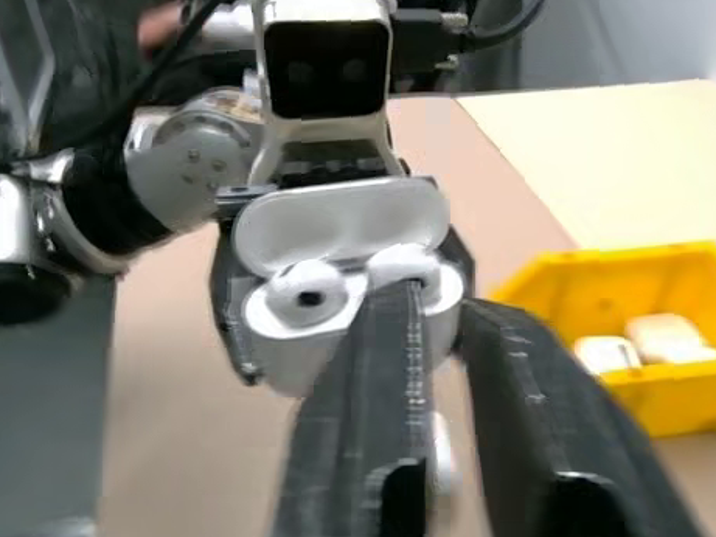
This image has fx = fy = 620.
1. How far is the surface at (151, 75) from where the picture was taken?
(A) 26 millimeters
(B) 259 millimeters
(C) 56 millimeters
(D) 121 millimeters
B
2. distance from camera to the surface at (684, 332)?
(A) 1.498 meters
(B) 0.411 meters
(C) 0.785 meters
B
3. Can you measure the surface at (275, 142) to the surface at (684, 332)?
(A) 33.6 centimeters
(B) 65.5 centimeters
A
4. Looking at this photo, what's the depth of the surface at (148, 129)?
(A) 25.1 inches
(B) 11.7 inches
B
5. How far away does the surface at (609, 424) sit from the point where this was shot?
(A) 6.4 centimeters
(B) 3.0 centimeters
A
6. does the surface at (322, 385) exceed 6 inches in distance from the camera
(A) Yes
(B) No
B
